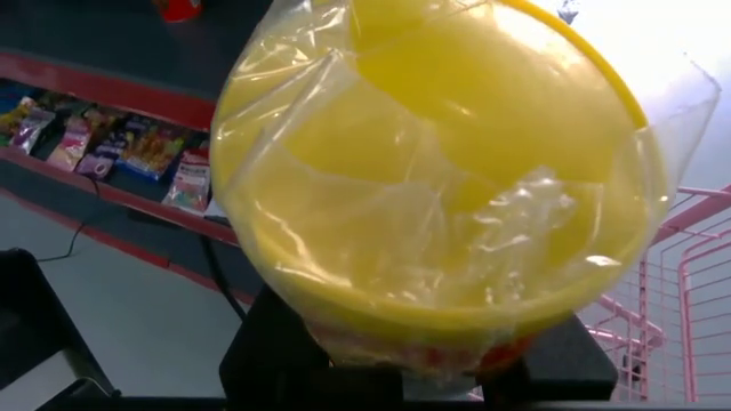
Input: Which has the larger depth value, pixel (120,77) or pixel (87,311)? Format: JSON
Output: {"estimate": "pixel (87,311)"}
Input: Which has the larger depth value, pixel (227,41) or pixel (216,272)? Format: JSON
Output: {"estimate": "pixel (216,272)"}
Input: Which has the larger depth value, pixel (137,289) or pixel (43,123)? Format: JSON
Output: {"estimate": "pixel (137,289)"}
Input: Is pixel (41,186) at less than 400cm from the camera? Format: JSON
Output: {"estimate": true}
Input: Between pixel (120,77) and pixel (41,186), how far is it (centimetres)? Format: JSON
Output: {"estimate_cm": 142}
